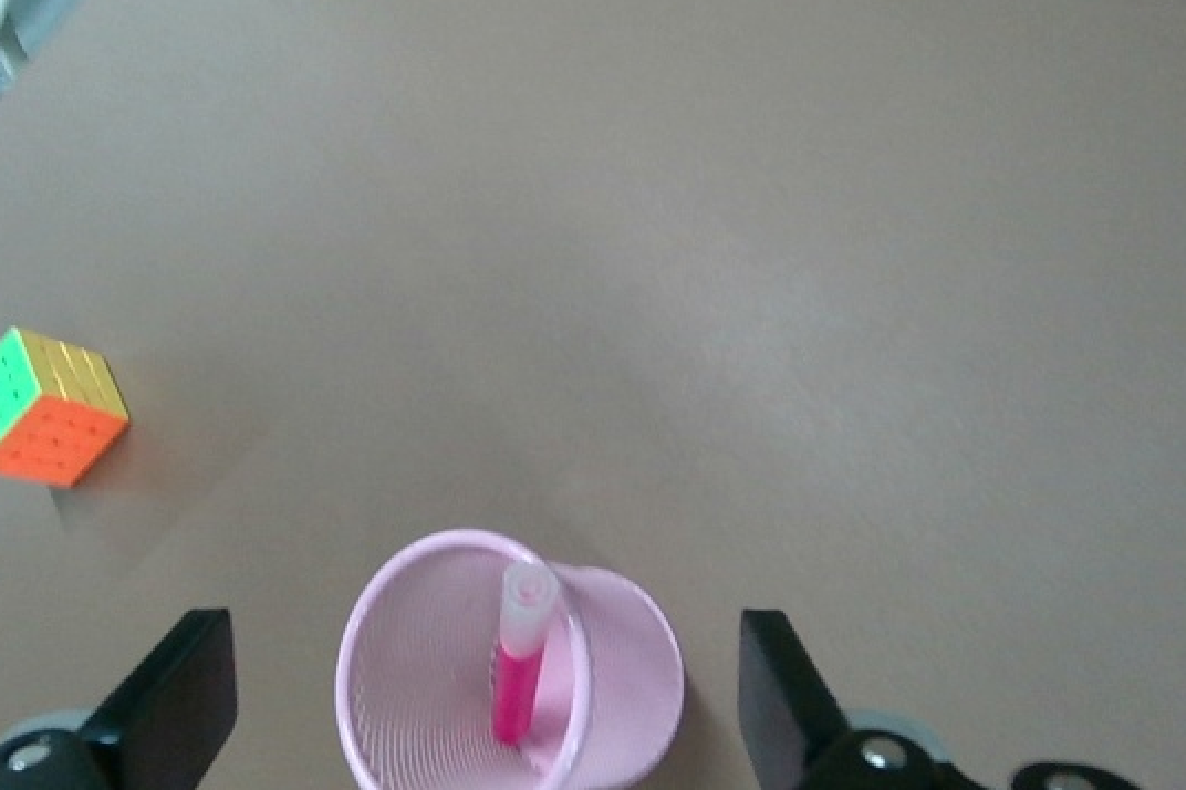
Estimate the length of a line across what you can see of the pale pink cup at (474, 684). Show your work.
True span: about 12.7 cm
Opposite edges: (341, 745), (653, 604)
Span in the image = sqrt((653 - 341)^2 + (745 - 604)^2) = 342 px
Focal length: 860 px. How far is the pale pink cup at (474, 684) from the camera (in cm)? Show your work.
Distance from the camera = focal length * true span / span in the image = 860 * 12.7 / 342 = 31.9 cm
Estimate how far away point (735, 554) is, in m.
0.327
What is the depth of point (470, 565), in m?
0.293
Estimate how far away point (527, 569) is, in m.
0.246
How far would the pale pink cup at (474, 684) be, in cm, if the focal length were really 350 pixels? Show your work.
Distance from the camera = focal length * true span / span in the image = 350 * 12.7 / 342 = 13.0 cm
